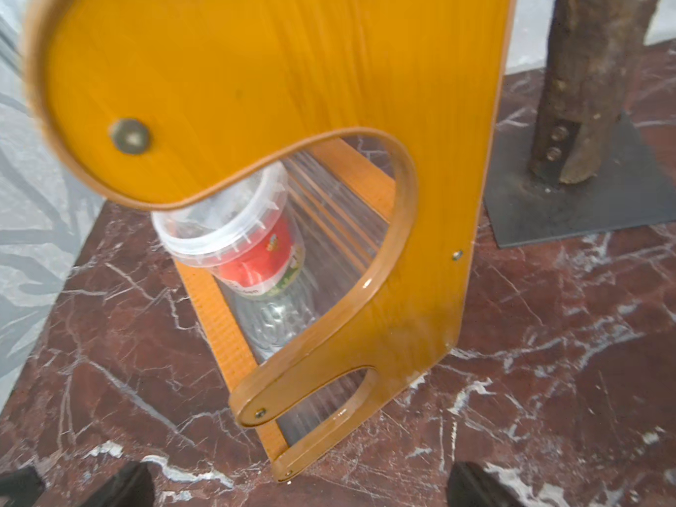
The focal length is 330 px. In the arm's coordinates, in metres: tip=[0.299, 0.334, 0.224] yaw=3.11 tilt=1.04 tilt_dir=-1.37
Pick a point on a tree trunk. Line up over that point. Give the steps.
Tree trunk: pixel (600, 17)
Where the gripper would land: (399, 489)
Offset right in the picture ~ 0.179 m
Offset up in the picture ~ 0.240 m
Picture right, in the arm's axes = (cos(yaw), sin(yaw)) = (cos(3.11), sin(3.11)) = (-1.000, 0.032)
Picture up, in the arm's axes = (-sin(yaw), cos(yaw)) = (-0.032, -1.000)
Move = offset right * picture right + offset up * picture up = 0.179 * (-1.000, 0.032) + 0.240 * (-0.032, -1.000) = (-0.187, -0.234) m
New position = tip + move = (0.299, 0.334) + (-0.187, -0.234) = (0.112, 0.100) m
Length of the move = sqrt((-0.187)**2 + (-0.234)**2) = 0.300 m
Lined up before the move (within 0.02 m)? 0.300 >= 0.02, so no
